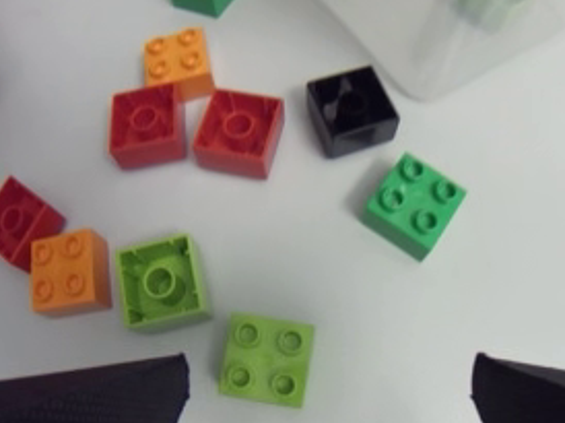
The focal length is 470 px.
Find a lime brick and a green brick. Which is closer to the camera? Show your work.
Lime brick: at (267, 358), depth ~ 16.6 cm
Green brick: at (415, 201), depth ~ 18.8 cm
Depths: 16.6 < 18.8
Answer: lime brick
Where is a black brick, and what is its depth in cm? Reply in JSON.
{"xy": [351, 106], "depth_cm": 20.1}
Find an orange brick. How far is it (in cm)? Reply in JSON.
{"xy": [71, 271], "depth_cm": 17.2}
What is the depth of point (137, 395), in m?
0.079
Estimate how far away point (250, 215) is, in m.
0.202
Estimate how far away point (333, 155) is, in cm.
20.3
